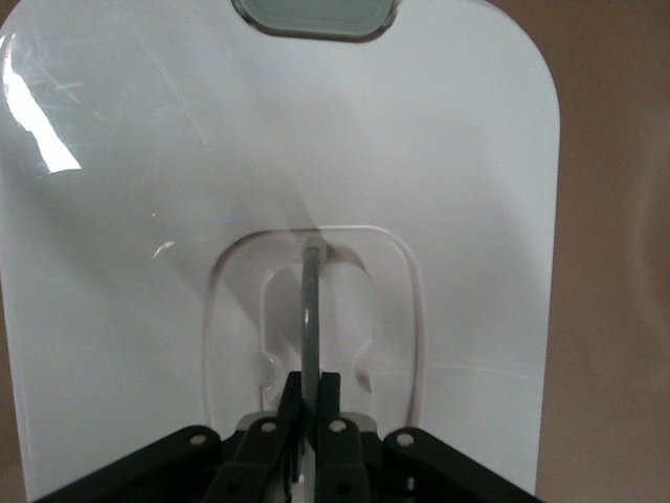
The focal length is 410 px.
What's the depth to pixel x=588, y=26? Approx. 38.0 centimetres.
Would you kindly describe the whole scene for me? A glossy white plastic object with rounded corners fills most of the view, resting against a brown background. It has a grey piece at its top edge and a recessed area near the middle with a narrow grey bar. Black jaws reach in from below and are positioned around the bar.
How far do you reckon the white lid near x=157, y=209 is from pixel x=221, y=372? Approx. 7.0 centimetres.
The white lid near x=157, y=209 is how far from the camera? Approx. 15.5 centimetres.
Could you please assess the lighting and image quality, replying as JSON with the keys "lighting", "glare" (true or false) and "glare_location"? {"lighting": "dim and uneven, with soft shadows", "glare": true, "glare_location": "upper left"}
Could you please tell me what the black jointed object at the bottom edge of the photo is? It is the gripper that belongs to the robot or hand-held device carrying the camera.
